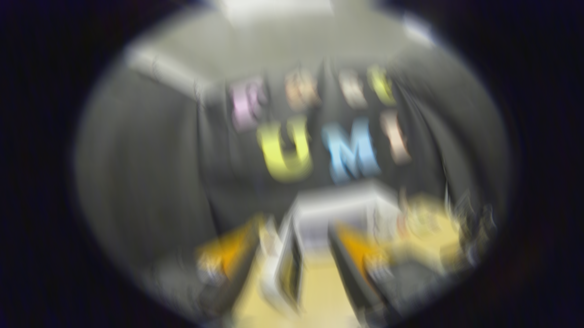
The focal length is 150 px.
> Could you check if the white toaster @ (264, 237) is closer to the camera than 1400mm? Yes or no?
yes
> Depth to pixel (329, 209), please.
roughly 573mm
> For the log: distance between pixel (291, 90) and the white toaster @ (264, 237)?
roughly 1213mm
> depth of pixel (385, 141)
roughly 930mm
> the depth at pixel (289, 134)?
roughly 1014mm
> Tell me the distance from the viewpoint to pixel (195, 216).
roughly 755mm
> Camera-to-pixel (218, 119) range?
roughly 1053mm
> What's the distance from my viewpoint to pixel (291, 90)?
roughly 1087mm
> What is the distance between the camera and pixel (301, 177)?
roughly 961mm
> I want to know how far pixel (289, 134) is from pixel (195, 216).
roughly 920mm
